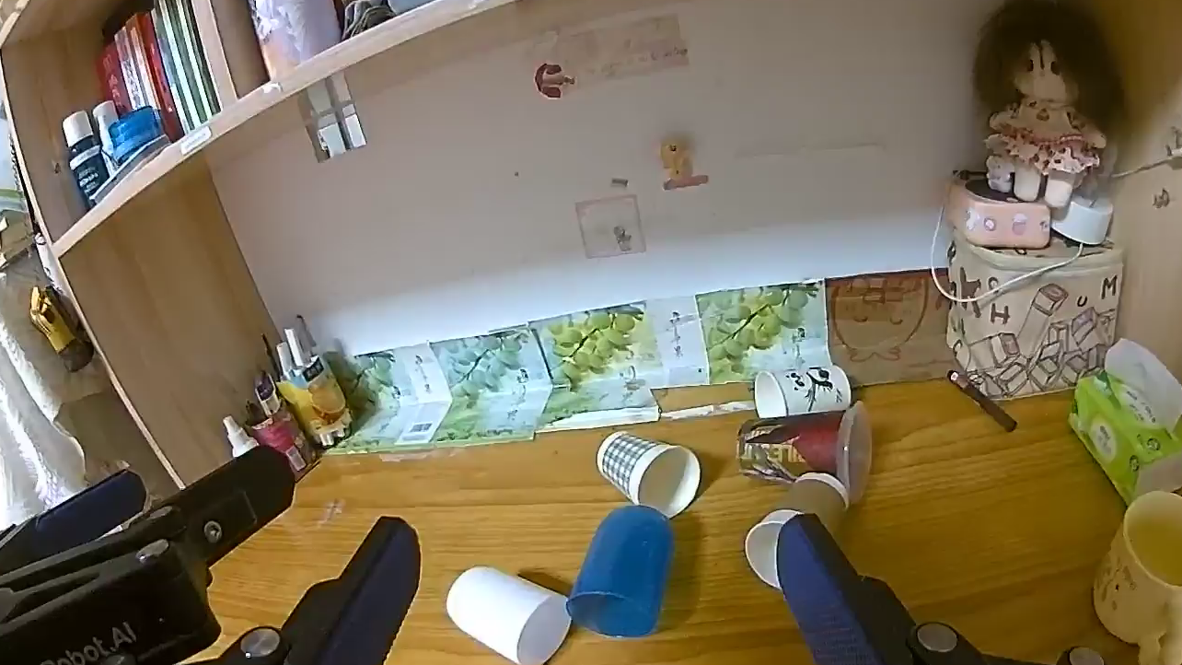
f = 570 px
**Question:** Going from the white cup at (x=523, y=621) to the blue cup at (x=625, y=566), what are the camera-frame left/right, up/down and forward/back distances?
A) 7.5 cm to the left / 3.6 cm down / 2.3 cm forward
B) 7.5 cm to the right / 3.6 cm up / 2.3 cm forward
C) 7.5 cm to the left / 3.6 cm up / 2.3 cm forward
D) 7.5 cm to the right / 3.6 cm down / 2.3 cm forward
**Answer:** B)

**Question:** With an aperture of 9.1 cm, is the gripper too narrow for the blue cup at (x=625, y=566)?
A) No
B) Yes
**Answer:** A)

